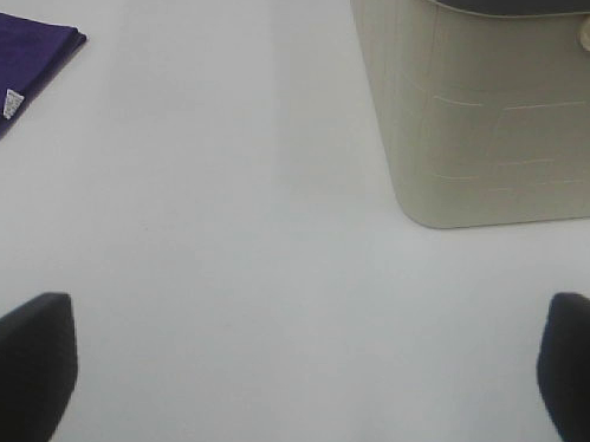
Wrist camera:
Q: What is the Euclidean distance between point (473, 187) and point (27, 364) (millimeters)? No need to be exact. Leave out the unit.
A: 329
Q: Ranking point (440, 20) and point (473, 187) by distance from the camera, which comes out farther?
A: point (473, 187)
Q: Distance of point (27, 364) from the lens (millimeters)? No need to be exact. Leave out the unit.
A: 103
